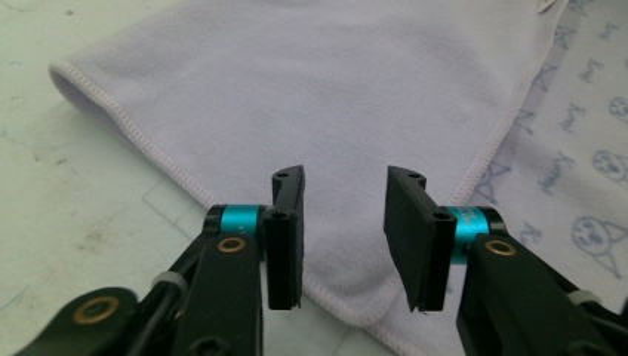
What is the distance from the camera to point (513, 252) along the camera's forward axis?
0.227ft

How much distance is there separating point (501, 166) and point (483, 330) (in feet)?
0.448

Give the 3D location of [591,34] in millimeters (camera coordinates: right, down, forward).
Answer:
(212, -109, 244)

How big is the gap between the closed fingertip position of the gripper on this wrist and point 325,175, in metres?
0.059

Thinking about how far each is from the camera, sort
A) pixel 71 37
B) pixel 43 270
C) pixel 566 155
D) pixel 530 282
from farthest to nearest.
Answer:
pixel 71 37 → pixel 566 155 → pixel 43 270 → pixel 530 282

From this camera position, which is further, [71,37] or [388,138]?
[71,37]

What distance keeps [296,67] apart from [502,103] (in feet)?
0.438

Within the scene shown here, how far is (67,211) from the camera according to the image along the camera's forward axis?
0.159 m

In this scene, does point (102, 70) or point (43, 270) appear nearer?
point (43, 270)

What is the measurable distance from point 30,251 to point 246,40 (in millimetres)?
172

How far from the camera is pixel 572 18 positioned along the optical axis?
0.835 ft

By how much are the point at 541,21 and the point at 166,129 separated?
0.941ft

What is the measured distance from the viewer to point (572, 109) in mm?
204

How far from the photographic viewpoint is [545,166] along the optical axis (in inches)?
7.10

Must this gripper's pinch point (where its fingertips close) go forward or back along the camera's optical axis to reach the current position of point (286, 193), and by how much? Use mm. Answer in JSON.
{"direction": "back", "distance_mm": 27}

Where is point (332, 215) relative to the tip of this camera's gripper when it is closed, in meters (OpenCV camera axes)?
(-0.001, 0.011, 0.046)

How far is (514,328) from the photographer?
2.06 inches

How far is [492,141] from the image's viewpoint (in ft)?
0.608

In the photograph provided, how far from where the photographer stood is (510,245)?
0.235ft

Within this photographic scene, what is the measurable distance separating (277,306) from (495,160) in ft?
0.515

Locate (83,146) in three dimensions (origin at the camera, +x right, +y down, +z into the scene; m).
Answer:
(-0.130, -0.018, 0.179)

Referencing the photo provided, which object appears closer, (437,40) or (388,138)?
(388,138)

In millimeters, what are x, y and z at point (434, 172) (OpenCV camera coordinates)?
(65, -3, 175)

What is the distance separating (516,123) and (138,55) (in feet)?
0.783

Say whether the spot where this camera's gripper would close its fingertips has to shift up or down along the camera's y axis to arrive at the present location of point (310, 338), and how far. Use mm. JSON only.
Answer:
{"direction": "down", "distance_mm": 59}

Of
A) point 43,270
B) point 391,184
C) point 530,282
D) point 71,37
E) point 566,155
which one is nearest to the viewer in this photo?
point 530,282

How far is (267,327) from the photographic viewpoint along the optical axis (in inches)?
5.29
